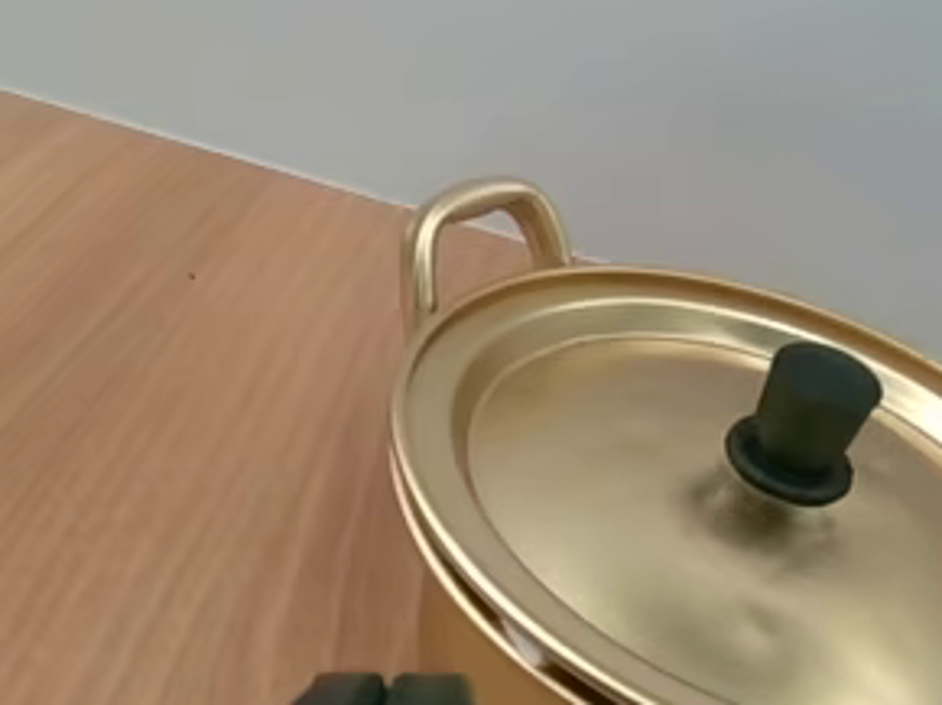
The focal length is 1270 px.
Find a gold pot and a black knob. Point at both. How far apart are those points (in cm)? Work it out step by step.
Gold pot: at (807, 638), depth ≈ 23.2 cm
Black knob: at (820, 394), depth ≈ 25.0 cm
Gap across the image ≈ 4.5 cm
Depth gap = 25.0 − 23.2 = 1.8 cm
Straight-line distance = √(gap across the image² + depth gap²) = √(4.5² + 1.8²) = 4.8 cm
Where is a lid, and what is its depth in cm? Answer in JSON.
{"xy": [761, 524], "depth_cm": 25.2}
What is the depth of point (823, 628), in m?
0.234
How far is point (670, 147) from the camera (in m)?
0.466
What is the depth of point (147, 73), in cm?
47.8
